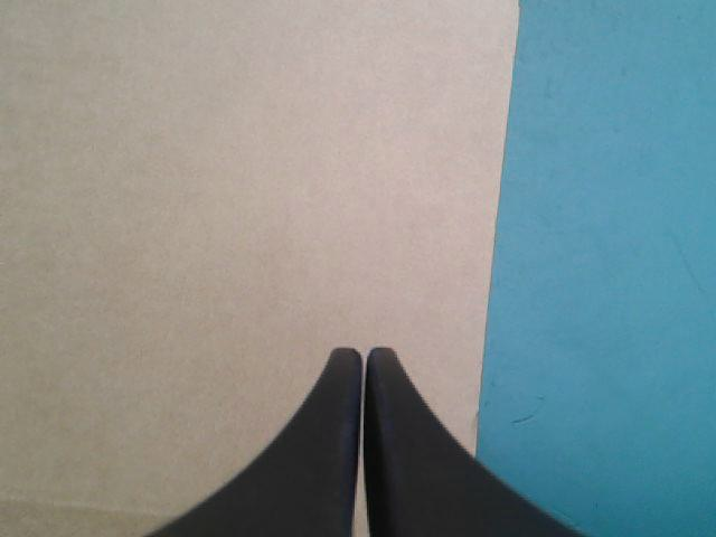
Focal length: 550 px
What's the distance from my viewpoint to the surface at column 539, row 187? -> around 0.291m
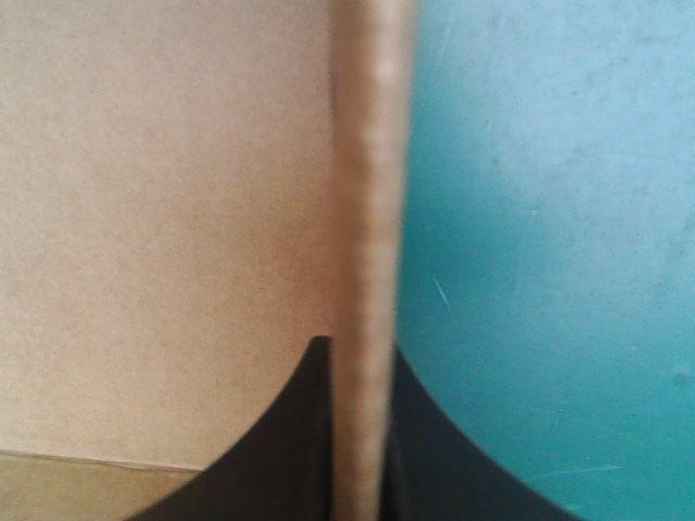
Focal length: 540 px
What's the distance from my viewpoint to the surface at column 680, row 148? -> around 0.146m
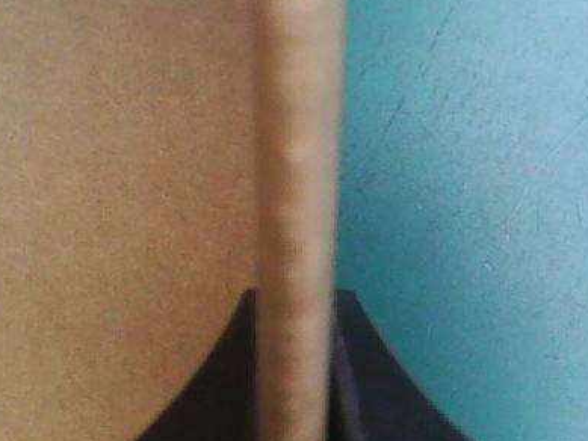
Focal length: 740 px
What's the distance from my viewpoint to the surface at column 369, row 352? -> around 0.098m
